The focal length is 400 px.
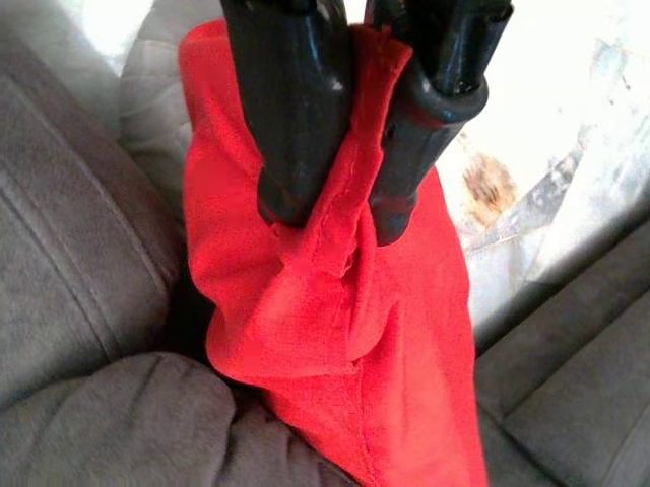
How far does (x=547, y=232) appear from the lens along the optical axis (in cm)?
95.2

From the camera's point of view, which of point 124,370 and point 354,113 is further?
point 124,370

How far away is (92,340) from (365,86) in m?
0.17

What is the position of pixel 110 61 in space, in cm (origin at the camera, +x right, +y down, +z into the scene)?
(-26.2, -21.7, 47.8)

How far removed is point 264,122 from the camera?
0.06m

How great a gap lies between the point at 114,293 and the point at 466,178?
714mm

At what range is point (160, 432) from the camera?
0.13 m

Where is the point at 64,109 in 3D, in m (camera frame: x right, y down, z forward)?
(-0.147, -0.075, 0.223)

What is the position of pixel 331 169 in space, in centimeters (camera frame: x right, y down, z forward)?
(0.1, -1.1, 6.4)

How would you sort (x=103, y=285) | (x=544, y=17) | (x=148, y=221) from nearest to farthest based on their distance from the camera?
(x=103, y=285)
(x=148, y=221)
(x=544, y=17)

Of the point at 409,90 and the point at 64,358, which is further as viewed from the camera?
the point at 64,358

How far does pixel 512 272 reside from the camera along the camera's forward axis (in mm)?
954

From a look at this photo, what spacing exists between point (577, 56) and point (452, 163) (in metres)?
0.34

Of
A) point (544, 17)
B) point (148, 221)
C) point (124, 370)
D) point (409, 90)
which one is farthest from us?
point (544, 17)

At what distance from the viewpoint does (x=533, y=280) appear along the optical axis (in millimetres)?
1001

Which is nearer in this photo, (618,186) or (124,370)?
(124,370)

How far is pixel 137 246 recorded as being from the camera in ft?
0.68

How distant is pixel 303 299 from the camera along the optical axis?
0.268 ft

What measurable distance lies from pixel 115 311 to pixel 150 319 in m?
0.02

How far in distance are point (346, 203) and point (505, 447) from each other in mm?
825

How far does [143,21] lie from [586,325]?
941mm

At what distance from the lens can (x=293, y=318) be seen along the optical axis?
84mm

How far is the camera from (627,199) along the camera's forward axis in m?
1.03
